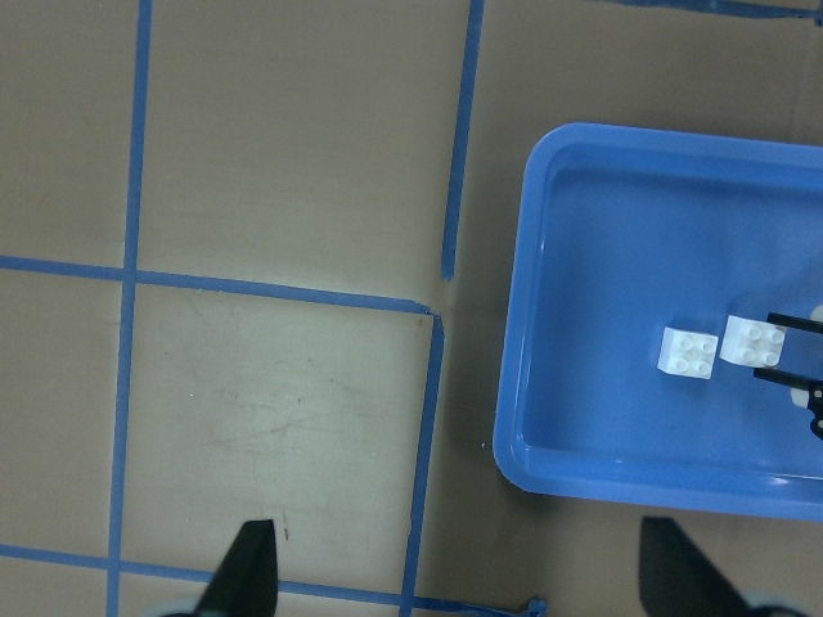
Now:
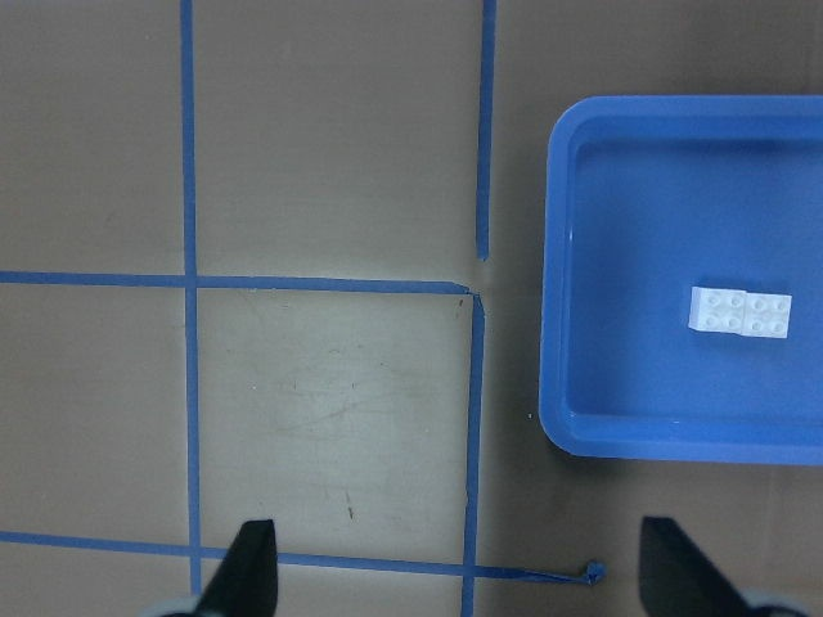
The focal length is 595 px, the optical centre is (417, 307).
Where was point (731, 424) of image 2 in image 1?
[685, 469]
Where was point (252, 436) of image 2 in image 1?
[186, 447]
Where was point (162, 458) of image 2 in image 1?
[85, 463]
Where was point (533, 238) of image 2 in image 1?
[501, 262]
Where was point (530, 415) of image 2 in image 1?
[483, 445]
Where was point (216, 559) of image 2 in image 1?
[135, 574]
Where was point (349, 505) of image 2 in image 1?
[285, 527]
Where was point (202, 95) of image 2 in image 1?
[158, 75]
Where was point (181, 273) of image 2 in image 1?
[120, 266]
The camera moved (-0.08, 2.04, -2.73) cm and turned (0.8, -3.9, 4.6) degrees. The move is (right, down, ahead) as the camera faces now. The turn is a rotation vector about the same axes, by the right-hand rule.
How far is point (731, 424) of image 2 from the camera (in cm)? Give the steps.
Same point in image 1: (685, 469)
Lens distortion: small
With the camera's turn undone = (685, 469) rotated by (-0.8, 3.9, -4.6) degrees = (750, 459)
Parallax in y = 459 - 424 = 35 px
Pixels from centre = 459 - 307 = 152 px
Depth = (focal length × move down - pixels from centre × move ahead) / parallax = (595 × 2.04 - 152 × (-2.73)) / 35 = (1213.8 - (-414.96)) / 35 = 1628.76 / 35 = 46.5 cm
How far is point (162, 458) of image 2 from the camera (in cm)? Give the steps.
Same point in image 1: (85, 463)
Lens distortion: small
With the camera's turn undone = (85, 463) rotated by (-0.8, 3.9, -4.6) degrees = (148, 490)
Parallax in y = 490 - 458 = 32 px
Pixels from centre = 490 - 307 = 183 px
Depth = (focal length × move down - pixels from centre × move ahead) / parallax = (595 × 2.04 - 183 × (-2.73)) / 32 = (1213.8 - (-499.59)) / 32 = 1713.39 / 32 = 53.5 cm
